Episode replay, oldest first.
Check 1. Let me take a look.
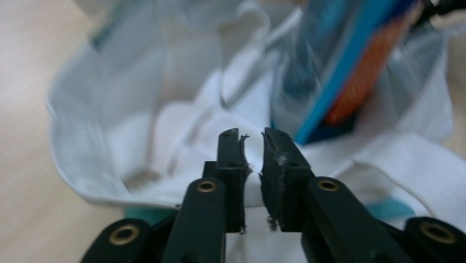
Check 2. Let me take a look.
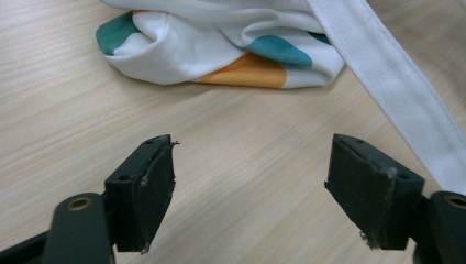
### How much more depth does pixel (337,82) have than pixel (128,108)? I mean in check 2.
2.0 in

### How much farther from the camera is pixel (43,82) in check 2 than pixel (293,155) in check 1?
3.2 in

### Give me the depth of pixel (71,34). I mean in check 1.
10.0 in

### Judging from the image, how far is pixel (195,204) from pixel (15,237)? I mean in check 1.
5.8 in

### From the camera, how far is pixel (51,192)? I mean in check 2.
4.9 in

